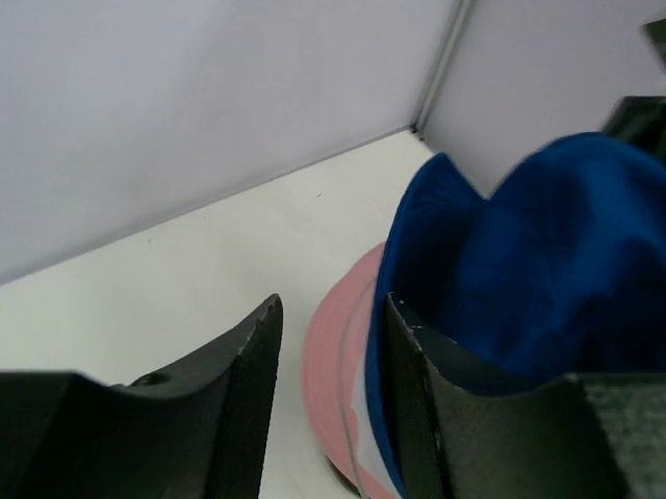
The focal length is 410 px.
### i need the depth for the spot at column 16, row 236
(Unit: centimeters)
approximately 55.7 cm

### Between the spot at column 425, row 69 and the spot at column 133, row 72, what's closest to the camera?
the spot at column 133, row 72

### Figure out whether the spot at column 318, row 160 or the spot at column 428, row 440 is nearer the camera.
the spot at column 428, row 440

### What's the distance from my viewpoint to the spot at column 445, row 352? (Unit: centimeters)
approximately 9.2 cm

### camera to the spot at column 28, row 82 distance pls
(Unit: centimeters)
approximately 43.2 cm

